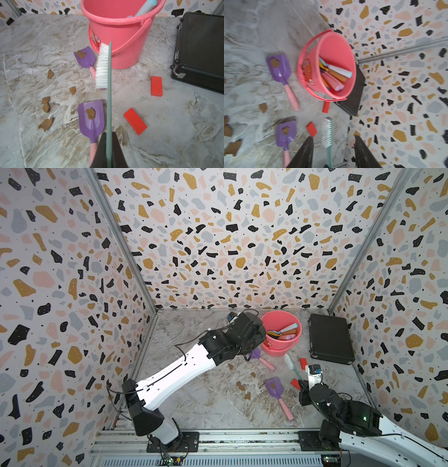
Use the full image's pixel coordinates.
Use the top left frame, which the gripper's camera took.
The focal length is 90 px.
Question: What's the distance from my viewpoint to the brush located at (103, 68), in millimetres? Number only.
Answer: 122

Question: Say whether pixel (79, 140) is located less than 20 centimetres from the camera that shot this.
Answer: No

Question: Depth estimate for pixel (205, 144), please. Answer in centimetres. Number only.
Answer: 23.3

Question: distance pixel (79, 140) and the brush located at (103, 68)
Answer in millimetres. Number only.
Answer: 216

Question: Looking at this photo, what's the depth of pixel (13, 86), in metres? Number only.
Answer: 0.339

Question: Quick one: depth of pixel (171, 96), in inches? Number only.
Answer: 11.5

